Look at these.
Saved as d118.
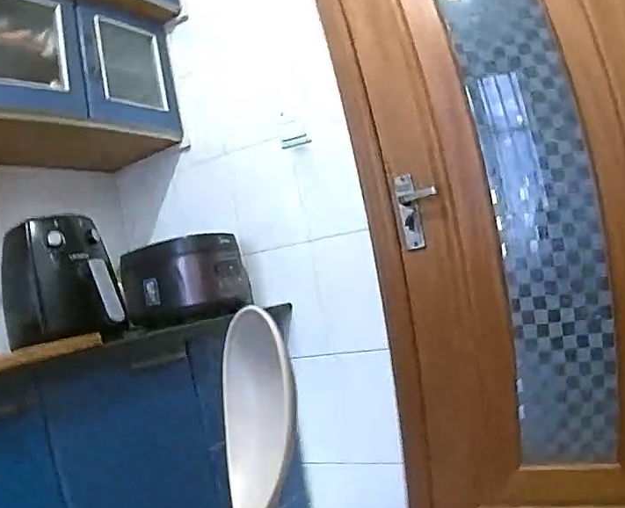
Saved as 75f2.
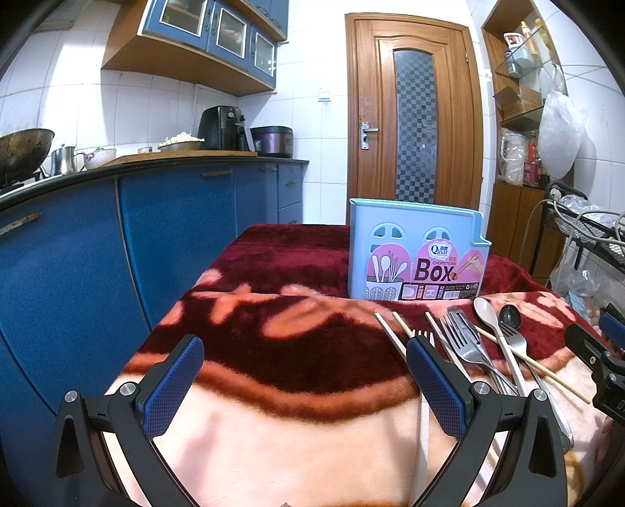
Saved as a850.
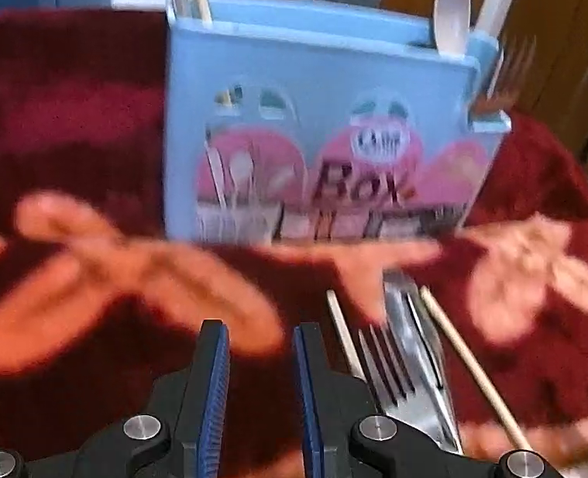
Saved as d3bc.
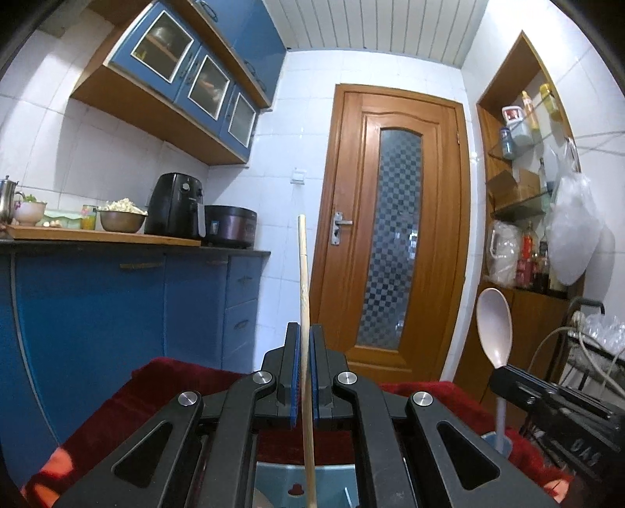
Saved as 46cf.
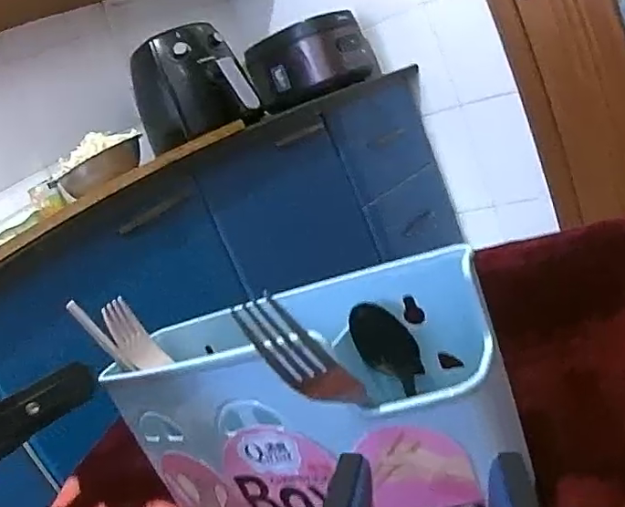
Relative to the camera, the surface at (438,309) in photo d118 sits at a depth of four feet.
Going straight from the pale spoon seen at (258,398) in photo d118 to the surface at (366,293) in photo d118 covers four feet.
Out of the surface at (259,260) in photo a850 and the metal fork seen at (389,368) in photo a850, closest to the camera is the metal fork seen at (389,368) in photo a850.
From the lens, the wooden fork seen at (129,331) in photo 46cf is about one foot away.
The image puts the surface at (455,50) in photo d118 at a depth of four feet.
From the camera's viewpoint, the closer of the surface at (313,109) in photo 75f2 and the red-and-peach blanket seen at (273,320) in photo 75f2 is the red-and-peach blanket seen at (273,320) in photo 75f2.
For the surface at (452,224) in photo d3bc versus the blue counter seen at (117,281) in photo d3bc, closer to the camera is the blue counter seen at (117,281) in photo d3bc.
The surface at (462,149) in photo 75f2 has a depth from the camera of four feet.
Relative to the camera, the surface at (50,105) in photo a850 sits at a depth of one foot.
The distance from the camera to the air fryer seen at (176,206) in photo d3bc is three feet.
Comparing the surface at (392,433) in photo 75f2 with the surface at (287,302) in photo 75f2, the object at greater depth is the surface at (287,302) in photo 75f2.
